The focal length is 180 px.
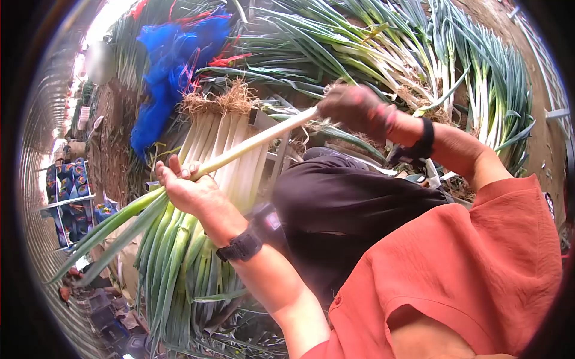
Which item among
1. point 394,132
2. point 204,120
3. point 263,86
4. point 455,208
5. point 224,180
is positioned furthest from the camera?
point 263,86

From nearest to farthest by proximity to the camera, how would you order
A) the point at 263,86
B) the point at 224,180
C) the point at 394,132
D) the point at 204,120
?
1. the point at 394,132
2. the point at 224,180
3. the point at 204,120
4. the point at 263,86

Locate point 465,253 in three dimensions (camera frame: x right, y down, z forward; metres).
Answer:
(0.188, 0.081, 0.131)

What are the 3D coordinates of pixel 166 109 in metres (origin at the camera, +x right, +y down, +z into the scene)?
(-0.726, -0.398, 0.742)

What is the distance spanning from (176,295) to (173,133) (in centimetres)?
85.5

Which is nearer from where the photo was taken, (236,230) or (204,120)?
(236,230)

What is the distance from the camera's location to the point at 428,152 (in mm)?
241

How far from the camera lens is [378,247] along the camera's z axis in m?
0.236

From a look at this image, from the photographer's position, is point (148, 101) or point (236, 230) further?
point (148, 101)

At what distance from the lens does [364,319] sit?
173 mm

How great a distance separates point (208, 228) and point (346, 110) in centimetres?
24.8

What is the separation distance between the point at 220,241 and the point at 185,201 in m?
0.069

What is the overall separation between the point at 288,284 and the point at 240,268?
2.91 inches

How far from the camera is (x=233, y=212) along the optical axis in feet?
0.796

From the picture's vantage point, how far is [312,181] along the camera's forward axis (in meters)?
0.273

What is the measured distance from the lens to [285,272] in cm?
24.8

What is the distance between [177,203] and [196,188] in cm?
3.8

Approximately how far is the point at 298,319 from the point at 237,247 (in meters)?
0.136

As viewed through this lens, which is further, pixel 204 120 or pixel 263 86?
pixel 263 86

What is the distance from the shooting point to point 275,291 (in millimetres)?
231

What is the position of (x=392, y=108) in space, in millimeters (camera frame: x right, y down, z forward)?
(148, -117, 250)

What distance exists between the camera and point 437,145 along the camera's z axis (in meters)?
0.225

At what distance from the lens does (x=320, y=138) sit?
2.206 feet
